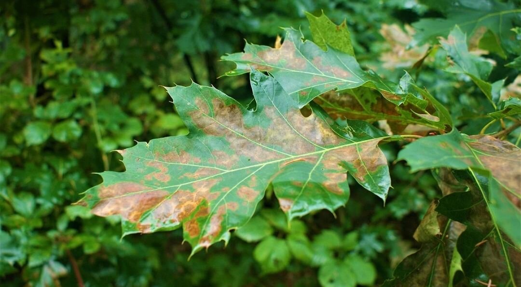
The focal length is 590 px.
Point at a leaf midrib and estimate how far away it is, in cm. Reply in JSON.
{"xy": [249, 167], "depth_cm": 27.9}
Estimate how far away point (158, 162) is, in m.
0.276
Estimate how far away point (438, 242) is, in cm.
29.9
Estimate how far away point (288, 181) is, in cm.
26.3
